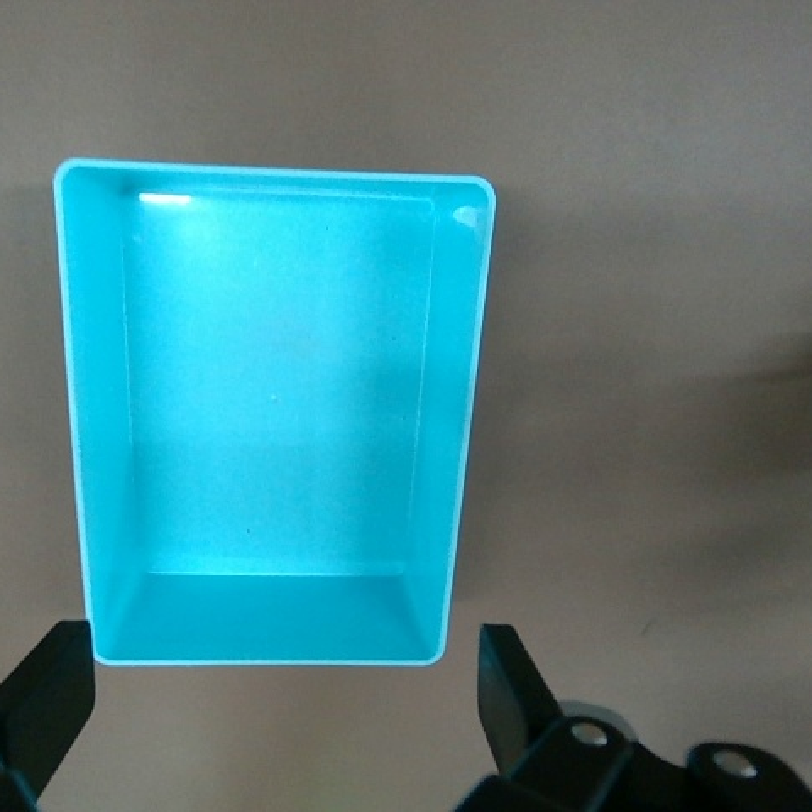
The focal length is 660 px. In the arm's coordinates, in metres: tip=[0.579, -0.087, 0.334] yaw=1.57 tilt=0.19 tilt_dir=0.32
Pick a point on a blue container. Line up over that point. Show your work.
Blue container: pixel (274, 322)
Going straight down, the gripper lands at: (284, 376)
Offset right in the picture ≈ -0.005 m
Offset up in the picture ≈ 0.041 m
Picture right, in the arm's axes = (cos(yaw), sin(yaw)) = (cos(1.57), sin(1.57)) = (0.001, 1.000)
Picture up, in the arm's axes = (-sin(yaw), cos(yaw)) = (-1.000, 0.001)
Move = offset right × picture right + offset up × picture up = -0.005 × (0.001, 1.000) + 0.041 × (-1.000, 0.001) = (-0.041, -0.005) m
Target = tip + move = (0.579, -0.087) + (-0.041, -0.005) = (0.538, -0.092) m
Length of the move = √((-0.041)² + (-0.005)²) = 0.041 m
Lined up before the move (within 0.02 m)? 0.041 ≥ 0.02, so no
